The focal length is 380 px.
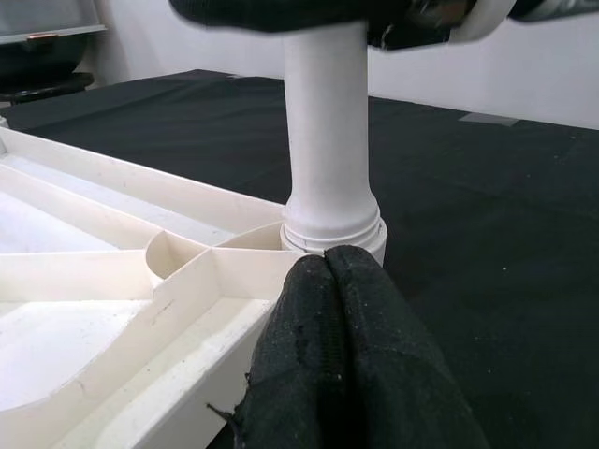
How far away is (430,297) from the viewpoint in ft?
0.735

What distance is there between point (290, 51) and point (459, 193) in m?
0.227

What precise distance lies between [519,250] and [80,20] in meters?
1.189

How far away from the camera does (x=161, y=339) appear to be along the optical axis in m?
0.168

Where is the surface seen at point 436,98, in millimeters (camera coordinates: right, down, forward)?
(203, -189, 570)

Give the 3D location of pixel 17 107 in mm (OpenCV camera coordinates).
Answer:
(-608, -252, 815)

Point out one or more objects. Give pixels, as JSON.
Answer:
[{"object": "socket collar", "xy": [372, 244]}]

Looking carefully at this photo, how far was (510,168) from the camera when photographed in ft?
1.226

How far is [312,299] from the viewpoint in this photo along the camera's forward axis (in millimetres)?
71

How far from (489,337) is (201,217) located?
20.6 cm

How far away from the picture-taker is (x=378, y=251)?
0.684ft

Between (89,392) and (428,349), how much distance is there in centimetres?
13.5

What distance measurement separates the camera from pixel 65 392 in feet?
0.443

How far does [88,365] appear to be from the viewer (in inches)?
5.58

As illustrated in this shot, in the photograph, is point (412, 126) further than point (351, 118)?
Yes

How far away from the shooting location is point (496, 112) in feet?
1.719

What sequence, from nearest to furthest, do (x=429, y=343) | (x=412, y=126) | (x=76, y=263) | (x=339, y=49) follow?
(x=429, y=343), (x=339, y=49), (x=76, y=263), (x=412, y=126)

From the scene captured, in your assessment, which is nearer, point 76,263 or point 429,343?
point 429,343
